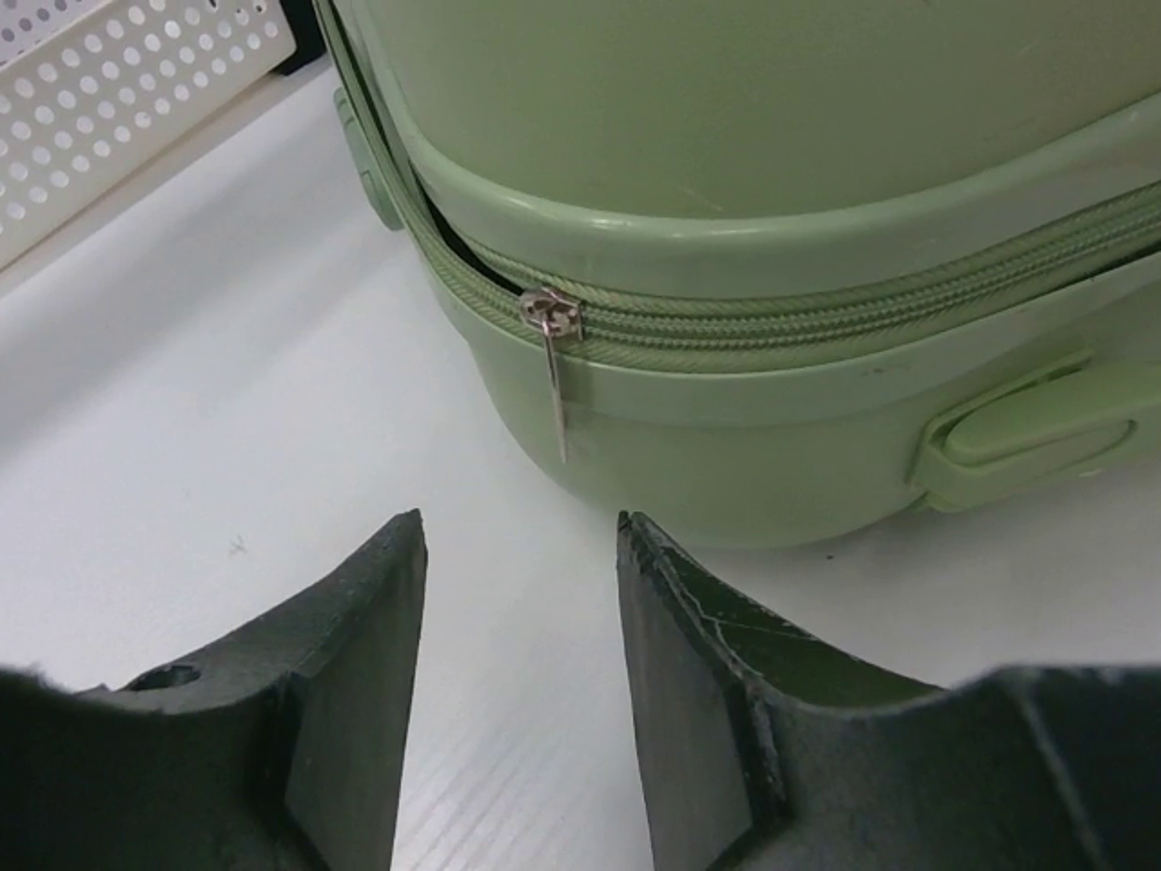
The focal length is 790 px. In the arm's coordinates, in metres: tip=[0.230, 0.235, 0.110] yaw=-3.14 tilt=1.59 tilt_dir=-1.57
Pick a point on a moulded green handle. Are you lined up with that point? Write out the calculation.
Moulded green handle: at (1089, 418)
Going straight down, the gripper lands at: (586, 722)
Offset right in the picture ≈ 0.118 m
Offset up in the picture ≈ 0.026 m
Picture right, in the arm's axes = (cos(yaw), sin(yaw)) = (cos(-3.14), sin(-3.14)) = (-1.000, -0.002)
Picture up, in the arm's axes = (-sin(yaw), cos(yaw)) = (0.002, -1.000)
Move = offset right × picture right + offset up × picture up = 0.118 × (-1.000, -0.002) + 0.026 × (0.002, -1.000) = (-0.118, -0.026) m
New position = tip + move = (0.230, 0.235) + (-0.118, -0.026) = (0.112, 0.209) m
Length of the move = √((-0.118)² + (-0.026)²) = 0.121 m
Lined up (within 0.02 m)? 0.121 ≥ 0.02, so no
